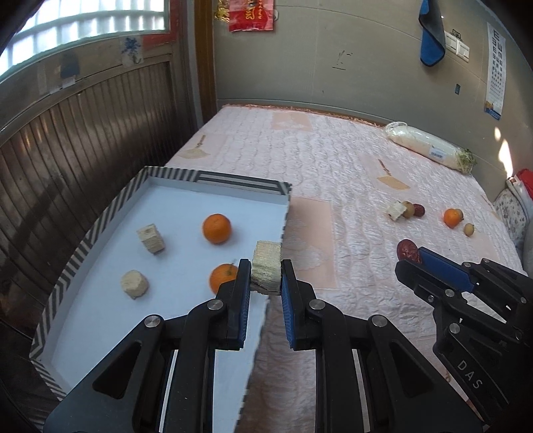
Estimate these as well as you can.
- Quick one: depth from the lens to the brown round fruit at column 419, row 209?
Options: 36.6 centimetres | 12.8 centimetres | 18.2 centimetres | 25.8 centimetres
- 25.8 centimetres
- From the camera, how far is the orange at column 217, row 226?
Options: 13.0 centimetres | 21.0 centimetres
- 21.0 centimetres
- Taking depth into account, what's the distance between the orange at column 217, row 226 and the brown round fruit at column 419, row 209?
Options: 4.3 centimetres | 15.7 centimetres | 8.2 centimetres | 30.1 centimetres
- 30.1 centimetres
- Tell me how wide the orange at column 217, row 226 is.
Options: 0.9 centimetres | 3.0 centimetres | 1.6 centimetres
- 3.0 centimetres
